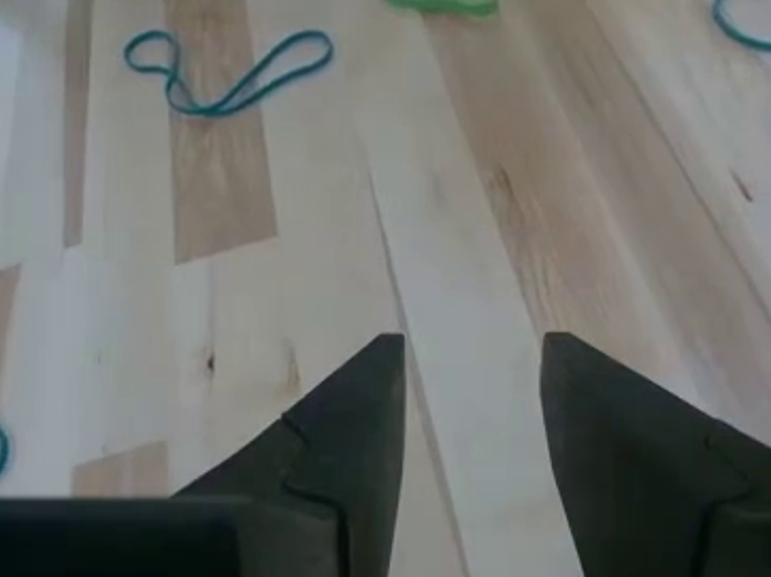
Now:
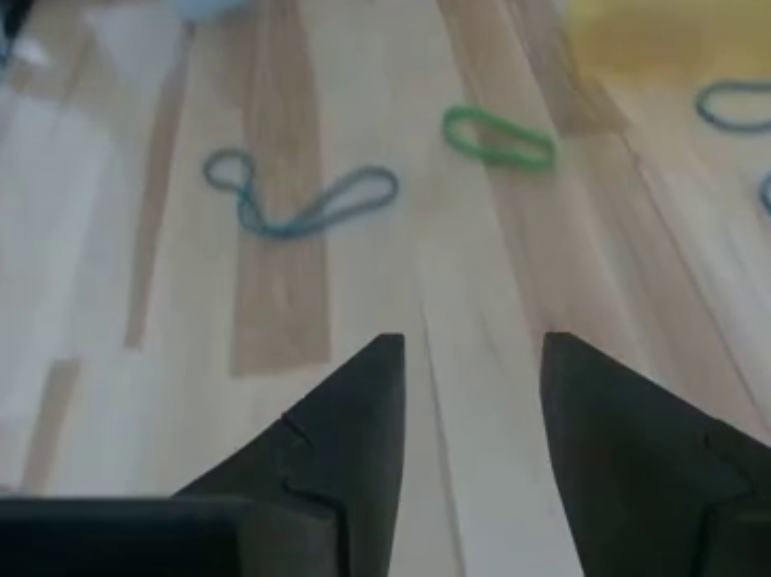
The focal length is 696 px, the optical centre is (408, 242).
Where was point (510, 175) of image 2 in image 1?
[449, 23]
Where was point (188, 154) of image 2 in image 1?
[107, 41]
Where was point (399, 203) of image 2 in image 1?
[335, 64]
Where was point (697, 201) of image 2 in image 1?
[647, 27]
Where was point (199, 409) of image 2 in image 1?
[147, 298]
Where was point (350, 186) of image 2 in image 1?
[282, 53]
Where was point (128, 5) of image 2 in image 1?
out of view
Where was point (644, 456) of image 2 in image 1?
on the gripper
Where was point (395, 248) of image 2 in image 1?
[334, 112]
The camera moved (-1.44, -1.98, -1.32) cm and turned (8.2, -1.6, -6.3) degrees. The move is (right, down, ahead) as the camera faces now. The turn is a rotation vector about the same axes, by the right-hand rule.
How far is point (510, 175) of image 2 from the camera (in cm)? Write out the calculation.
Same point in image 1: (449, 23)
Lens distortion: small
Without the rotation = (449, 23) rotated by (-8.2, 1.6, 6.3) degrees = (485, 134)
Shift in y = 134 - 175 = -41 px
Pixels from centre = 134 - 242 = -108 px
Depth = (focal length * move down - pixels from centre * move ahead) / shift = (696 * (-1.98) - (-108) * (-1.32)) / (-41) = (-1378.08 - 142.56) / (-41) = -1520.64 / (-41) = 37.1 cm
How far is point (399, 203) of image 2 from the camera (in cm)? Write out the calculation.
Same point in image 1: (335, 64)
Lens distortion: small
Without the rotation = (335, 64) rotated by (-8.2, 1.6, 6.3) degrees = (370, 162)
Shift in y = 162 - 203 = -41 px
Pixels from centre = 162 - 242 = -80 px
Depth = (focal length * move down - pixels from centre * move ahead) / shift = (696 * (-1.98) - (-80) * (-1.32)) / (-41) = (-1378.08 - 105.6) / (-41) = -1483.68 / (-41) = 36.2 cm
